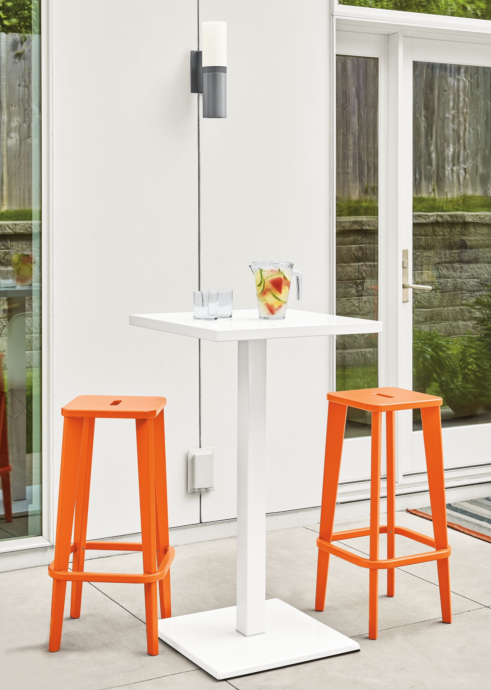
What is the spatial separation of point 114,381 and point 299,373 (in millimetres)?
787

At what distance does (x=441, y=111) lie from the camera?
13.1ft

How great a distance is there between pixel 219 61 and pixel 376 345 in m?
1.50

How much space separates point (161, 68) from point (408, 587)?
2081 millimetres

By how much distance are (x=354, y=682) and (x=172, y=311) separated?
159 cm

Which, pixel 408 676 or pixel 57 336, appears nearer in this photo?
pixel 408 676

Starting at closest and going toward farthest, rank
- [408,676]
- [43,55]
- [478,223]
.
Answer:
[408,676]
[43,55]
[478,223]

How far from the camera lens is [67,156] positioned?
3.13 meters

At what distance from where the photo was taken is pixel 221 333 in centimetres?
213

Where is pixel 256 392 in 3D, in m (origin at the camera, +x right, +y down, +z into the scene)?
(0.03, 0.13, 2.42)

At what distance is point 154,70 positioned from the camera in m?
3.24

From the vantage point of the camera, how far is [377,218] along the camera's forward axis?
3.92 metres

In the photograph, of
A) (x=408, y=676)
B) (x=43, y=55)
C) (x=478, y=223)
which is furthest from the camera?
(x=478, y=223)

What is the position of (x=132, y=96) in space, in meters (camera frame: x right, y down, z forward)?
(-0.42, -0.92, 3.21)

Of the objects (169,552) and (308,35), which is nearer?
(169,552)

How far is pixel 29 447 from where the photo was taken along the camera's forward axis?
10.5 ft

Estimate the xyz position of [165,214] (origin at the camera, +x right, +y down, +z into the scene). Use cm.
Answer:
(-30, -50, 330)

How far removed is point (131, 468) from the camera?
3.32 meters

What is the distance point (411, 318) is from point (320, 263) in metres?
0.63

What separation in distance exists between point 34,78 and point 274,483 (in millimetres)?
1821

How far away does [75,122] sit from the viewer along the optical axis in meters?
3.13

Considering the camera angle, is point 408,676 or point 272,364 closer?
point 408,676

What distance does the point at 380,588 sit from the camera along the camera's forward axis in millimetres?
2971
